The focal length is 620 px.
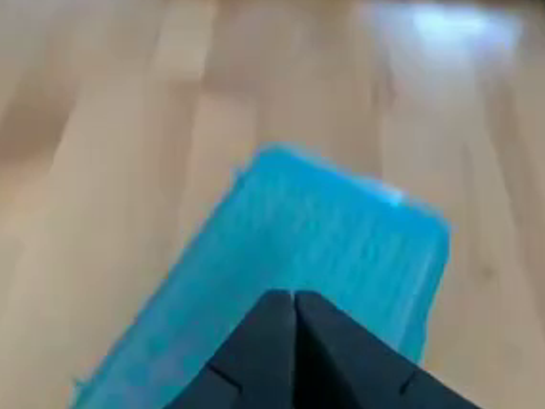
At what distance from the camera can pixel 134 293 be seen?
36.5cm

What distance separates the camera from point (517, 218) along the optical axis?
44.1cm

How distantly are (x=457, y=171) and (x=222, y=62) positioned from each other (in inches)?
8.13

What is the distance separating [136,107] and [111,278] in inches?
5.99

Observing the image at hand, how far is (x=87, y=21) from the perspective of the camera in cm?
52.5

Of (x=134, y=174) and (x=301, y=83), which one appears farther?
(x=301, y=83)

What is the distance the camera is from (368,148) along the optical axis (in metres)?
0.469

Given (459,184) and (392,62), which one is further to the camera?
(392,62)

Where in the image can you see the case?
[276,279]

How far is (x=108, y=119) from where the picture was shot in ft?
1.490

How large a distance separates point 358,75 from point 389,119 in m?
0.056

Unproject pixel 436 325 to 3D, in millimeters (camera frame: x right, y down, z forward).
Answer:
(97, 72, 374)

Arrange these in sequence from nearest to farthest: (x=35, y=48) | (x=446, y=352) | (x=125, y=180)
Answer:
(x=446, y=352), (x=125, y=180), (x=35, y=48)

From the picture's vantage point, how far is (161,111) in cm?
46.8

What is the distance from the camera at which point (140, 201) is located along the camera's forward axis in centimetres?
41.0

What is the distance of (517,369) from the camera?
359 mm

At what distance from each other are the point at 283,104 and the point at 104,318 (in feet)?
0.742

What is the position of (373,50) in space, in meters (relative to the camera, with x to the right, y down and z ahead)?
(0.087, -0.134, 0.550)
